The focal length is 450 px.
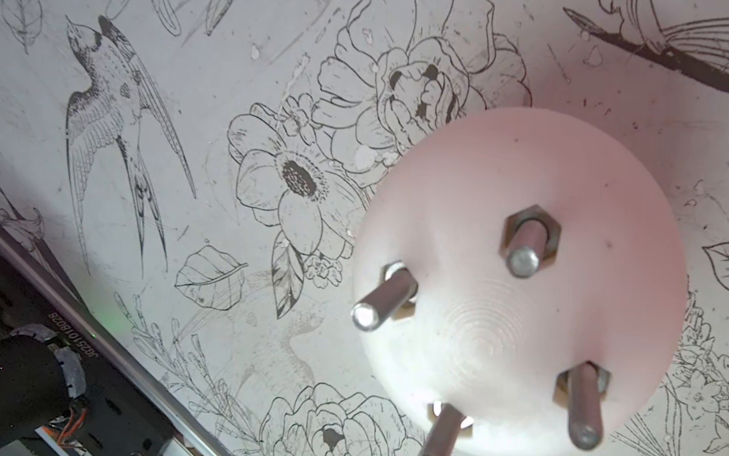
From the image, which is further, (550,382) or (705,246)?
(705,246)

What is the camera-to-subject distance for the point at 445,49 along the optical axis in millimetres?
220

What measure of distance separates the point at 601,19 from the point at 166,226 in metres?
0.27

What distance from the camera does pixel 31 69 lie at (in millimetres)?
336

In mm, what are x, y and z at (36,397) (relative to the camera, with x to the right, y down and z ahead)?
(-213, 107, 334)

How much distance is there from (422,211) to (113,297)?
293 millimetres

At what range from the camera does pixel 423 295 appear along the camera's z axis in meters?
0.12

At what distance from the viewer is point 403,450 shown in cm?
26.8

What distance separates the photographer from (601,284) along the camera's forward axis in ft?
0.35

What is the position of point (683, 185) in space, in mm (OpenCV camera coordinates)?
(143, -18, 183)

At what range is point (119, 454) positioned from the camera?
35.7 cm

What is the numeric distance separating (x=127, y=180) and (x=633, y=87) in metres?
0.30

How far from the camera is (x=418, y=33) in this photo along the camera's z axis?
22.5 cm

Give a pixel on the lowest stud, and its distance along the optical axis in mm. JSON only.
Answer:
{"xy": [439, 438], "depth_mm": 112}

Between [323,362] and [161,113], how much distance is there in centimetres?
16.7

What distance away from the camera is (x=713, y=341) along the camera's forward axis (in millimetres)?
185

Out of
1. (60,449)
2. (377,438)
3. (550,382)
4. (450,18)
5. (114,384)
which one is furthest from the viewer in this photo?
(60,449)

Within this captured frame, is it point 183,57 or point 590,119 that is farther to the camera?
point 183,57
